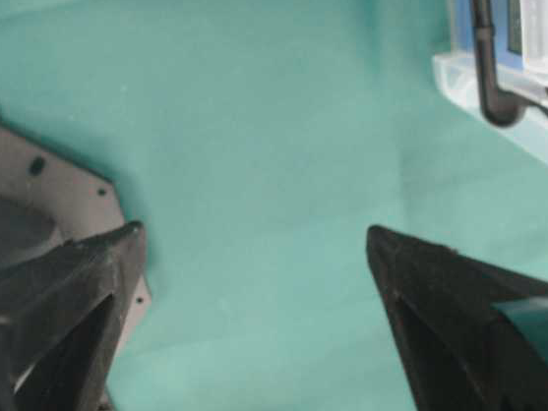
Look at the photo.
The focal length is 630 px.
How far off is the case located at (498,79) from whoever took this picture?
31 cm
Is it the case that the surface at (459,78) is closer to the camera than the surface at (492,140)?
yes
how far the case located at (498,79) from the surface at (459,78)
6 cm
Which one is more in the foreground, the surface at (528,116) or the surface at (506,252)?
the surface at (528,116)
Depth estimate for the surface at (460,185), please.
44 cm
how far between the surface at (492,140) and the surface at (460,185)
4 cm
How long would a straight line from the surface at (506,252) to the surface at (527,41) be?
25 cm
